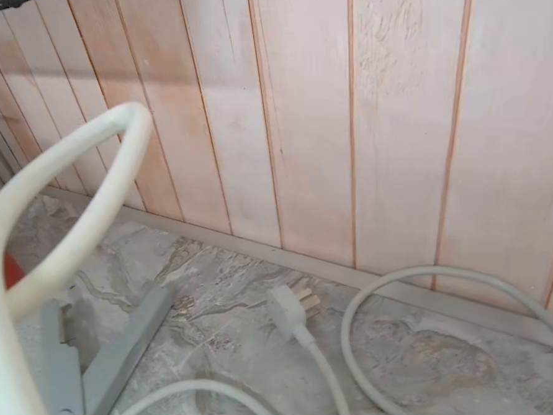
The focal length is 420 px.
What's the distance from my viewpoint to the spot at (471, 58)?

I'd estimate 10.6 inches.

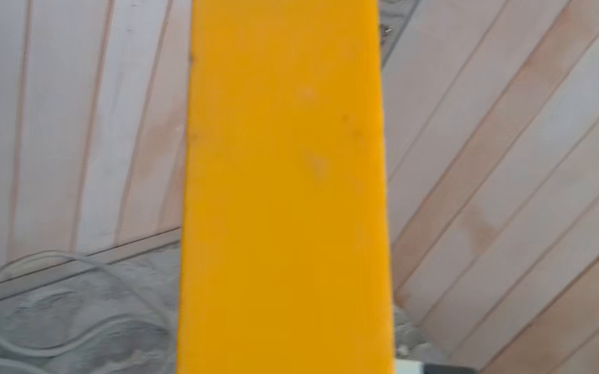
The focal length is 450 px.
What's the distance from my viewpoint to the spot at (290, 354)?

I'd estimate 2.3 inches.

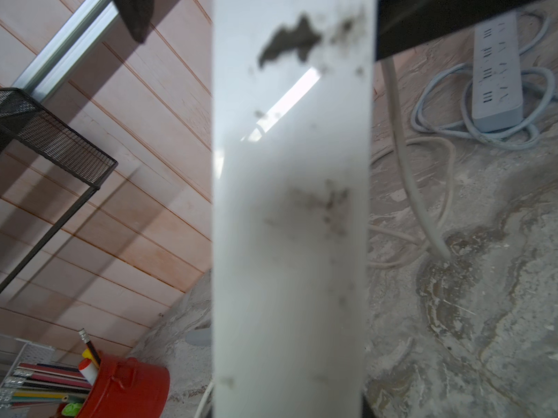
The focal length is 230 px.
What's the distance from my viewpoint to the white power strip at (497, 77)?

I'd estimate 10.7 inches.

